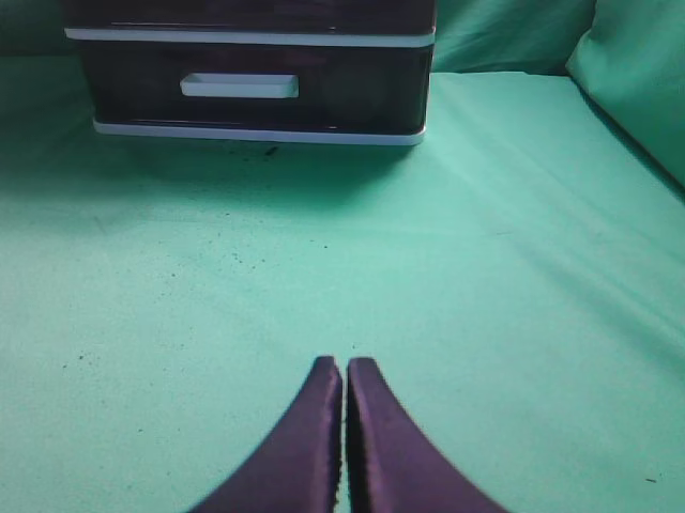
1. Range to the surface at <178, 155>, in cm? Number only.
48
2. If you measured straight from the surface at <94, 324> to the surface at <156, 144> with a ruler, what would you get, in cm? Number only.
23
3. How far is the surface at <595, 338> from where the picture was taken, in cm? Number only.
30
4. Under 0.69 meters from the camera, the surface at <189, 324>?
yes
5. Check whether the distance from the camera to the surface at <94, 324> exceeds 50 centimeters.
no
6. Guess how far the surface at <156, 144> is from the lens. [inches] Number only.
19
